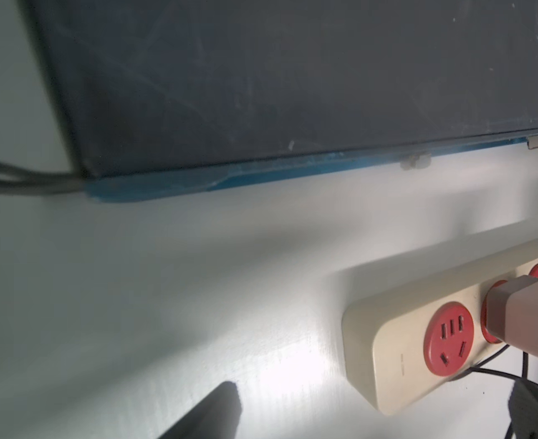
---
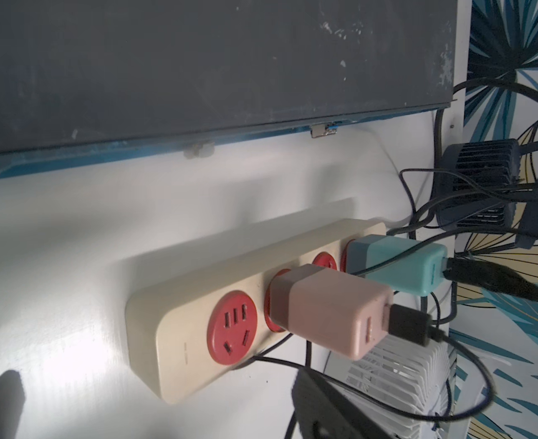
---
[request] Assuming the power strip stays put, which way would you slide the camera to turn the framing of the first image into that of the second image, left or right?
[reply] right
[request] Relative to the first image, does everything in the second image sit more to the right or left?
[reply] left
